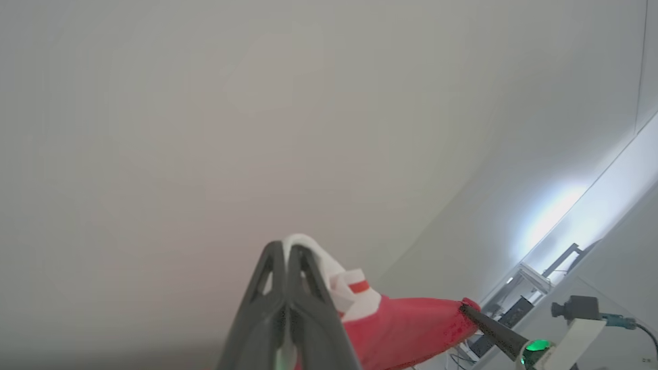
- i need the depth for the surface at (163, 280)
- 35.7 cm
- Give me the range from the camera to the surface at (90, 220).
- 28.1 cm
- What's the as-the-crow-flies distance from the surface at (163, 280) to the surface at (66, 260)?
- 10.1 cm
- How much farther from the viewer is the surface at (119, 309) than the surface at (66, 260)?
- 5.9 cm
- How far from the camera would you say the surface at (148, 154) is?
- 28.4 cm
